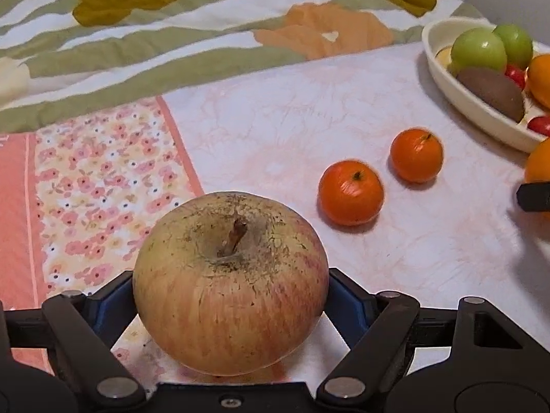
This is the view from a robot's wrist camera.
the apple located at [231, 279] how wide
Report lengths in cm.
=> Approx. 6.4cm
Measure the straight-line distance from the apple located at [231, 279] to the bowl located at [440, 34]. Report lengths in cm.
=> Approx. 34.6cm
What's the z-distance of the apple located at [231, 279] from the camera, in cm?
=> Approx. 11.1cm
